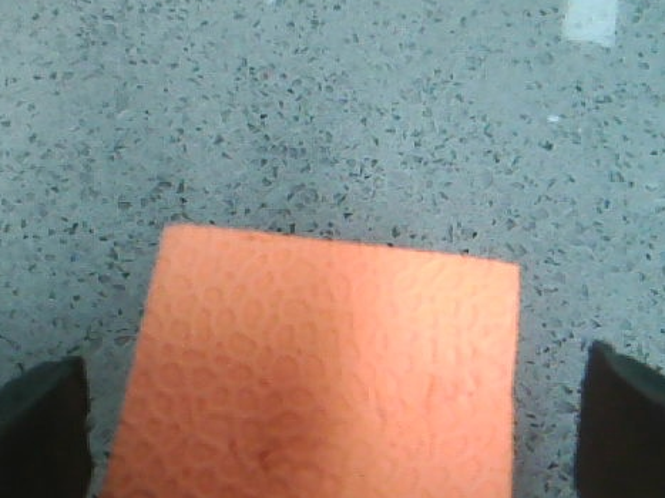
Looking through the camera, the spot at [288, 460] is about 10.3cm away.
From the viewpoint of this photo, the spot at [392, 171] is 18.7cm away.
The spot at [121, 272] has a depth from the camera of 17.8cm.
